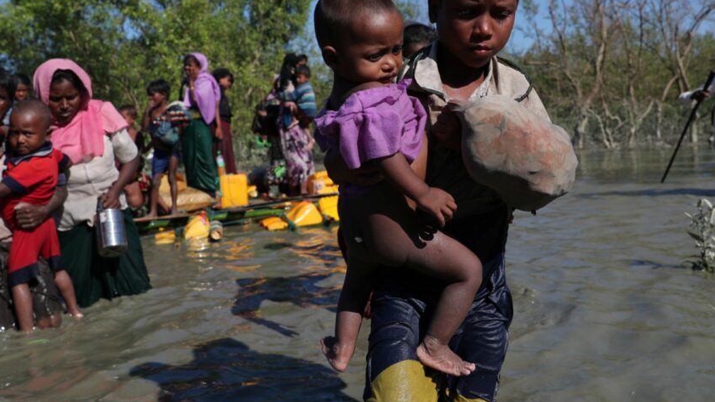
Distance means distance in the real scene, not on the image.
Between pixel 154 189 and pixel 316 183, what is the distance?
7.09 feet

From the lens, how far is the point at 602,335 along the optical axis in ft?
12.1

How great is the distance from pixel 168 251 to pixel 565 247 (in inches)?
160

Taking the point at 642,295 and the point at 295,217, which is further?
the point at 295,217

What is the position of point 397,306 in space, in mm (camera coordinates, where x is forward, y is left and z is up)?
(2212, -122, -322)

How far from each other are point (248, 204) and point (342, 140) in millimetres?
7215

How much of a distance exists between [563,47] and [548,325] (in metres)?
20.5

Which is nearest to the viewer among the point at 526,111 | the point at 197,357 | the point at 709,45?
the point at 526,111

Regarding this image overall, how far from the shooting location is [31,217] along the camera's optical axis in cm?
461

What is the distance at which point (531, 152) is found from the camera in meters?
1.96

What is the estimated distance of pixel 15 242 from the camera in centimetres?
467

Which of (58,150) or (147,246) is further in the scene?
(147,246)

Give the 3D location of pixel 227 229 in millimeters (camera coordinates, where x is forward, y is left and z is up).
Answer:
(9076, 1611, -347)

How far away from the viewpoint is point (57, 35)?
21.5 m

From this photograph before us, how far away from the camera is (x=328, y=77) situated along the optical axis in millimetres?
32977

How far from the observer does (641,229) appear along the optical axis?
22.3 feet

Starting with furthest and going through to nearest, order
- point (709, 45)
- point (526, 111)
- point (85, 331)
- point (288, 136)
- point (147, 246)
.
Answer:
1. point (709, 45)
2. point (288, 136)
3. point (147, 246)
4. point (85, 331)
5. point (526, 111)

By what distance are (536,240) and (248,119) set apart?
1929 cm

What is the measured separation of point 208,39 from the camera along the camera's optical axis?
22368 millimetres

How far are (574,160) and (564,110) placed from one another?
24.2 meters

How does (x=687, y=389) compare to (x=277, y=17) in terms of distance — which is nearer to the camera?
(x=687, y=389)

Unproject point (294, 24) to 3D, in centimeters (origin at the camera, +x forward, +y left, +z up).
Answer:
(3048, 263, 748)

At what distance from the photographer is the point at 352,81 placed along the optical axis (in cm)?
220
